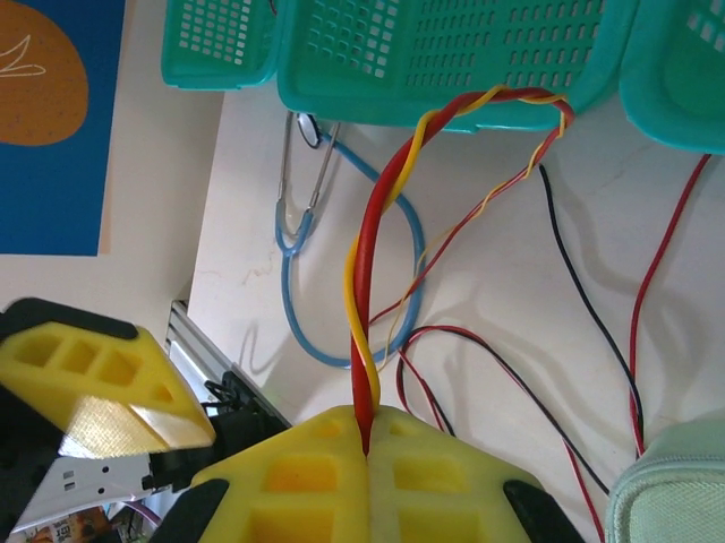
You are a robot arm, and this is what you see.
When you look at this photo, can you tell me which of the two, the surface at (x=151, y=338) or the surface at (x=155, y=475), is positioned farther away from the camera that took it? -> surface at (x=155, y=475)
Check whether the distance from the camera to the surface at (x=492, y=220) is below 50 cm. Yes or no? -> yes
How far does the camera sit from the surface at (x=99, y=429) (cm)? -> 13.9
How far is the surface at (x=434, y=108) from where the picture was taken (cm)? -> 25.1
